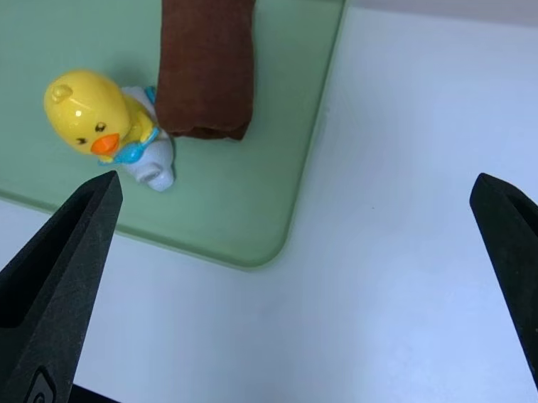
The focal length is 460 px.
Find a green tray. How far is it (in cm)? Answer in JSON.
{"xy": [60, 13], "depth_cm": 44.2}
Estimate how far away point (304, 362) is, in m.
0.360
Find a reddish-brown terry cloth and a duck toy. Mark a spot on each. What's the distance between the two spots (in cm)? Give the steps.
Reddish-brown terry cloth: pixel (205, 97), depth ≈ 33.1 cm
Duck toy: pixel (100, 112), depth ≈ 30.2 cm
Gap in the image plane ≈ 6.8 cm
Depth gap = 33.1 - 30.2 = 2.9 cm
Total distance = √(gap in the image plane² + depth gap²) = √(6.8² + 2.9²) = 7.4 cm
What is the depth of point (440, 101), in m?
0.350
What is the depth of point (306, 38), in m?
0.379
